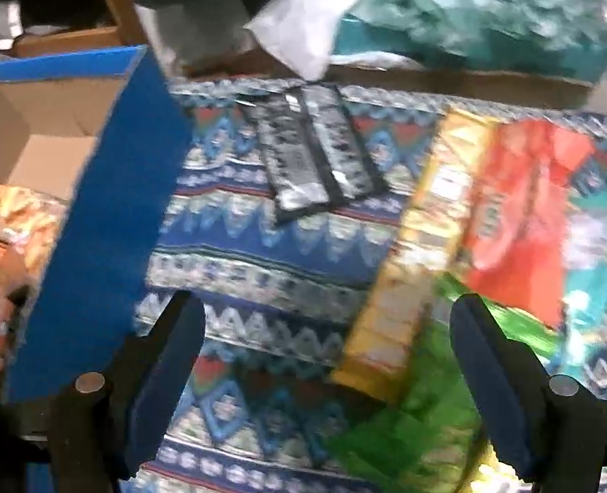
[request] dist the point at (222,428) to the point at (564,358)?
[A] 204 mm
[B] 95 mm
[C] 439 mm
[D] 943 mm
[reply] A
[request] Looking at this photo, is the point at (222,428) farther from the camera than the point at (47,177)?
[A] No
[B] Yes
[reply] A
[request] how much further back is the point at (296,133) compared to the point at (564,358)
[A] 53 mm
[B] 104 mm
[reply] B
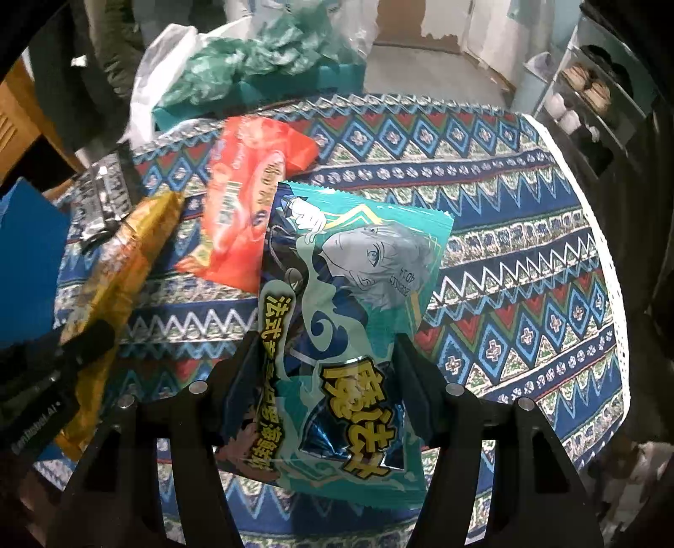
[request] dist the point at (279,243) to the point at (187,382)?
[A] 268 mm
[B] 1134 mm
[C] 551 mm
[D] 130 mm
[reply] D
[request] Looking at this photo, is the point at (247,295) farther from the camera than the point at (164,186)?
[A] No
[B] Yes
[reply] A
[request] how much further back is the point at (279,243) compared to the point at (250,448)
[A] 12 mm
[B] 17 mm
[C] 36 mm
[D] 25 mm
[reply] C
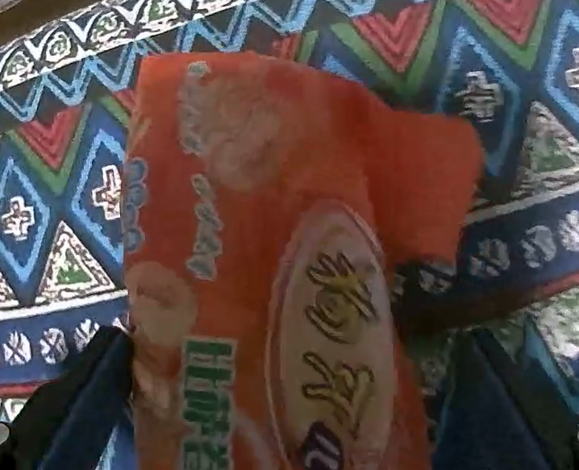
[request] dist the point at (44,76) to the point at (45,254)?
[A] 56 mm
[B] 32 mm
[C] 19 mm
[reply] A
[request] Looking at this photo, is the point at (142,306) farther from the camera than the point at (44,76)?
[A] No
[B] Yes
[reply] A
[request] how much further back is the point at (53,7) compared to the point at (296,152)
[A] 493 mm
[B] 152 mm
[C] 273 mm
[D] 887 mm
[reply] B
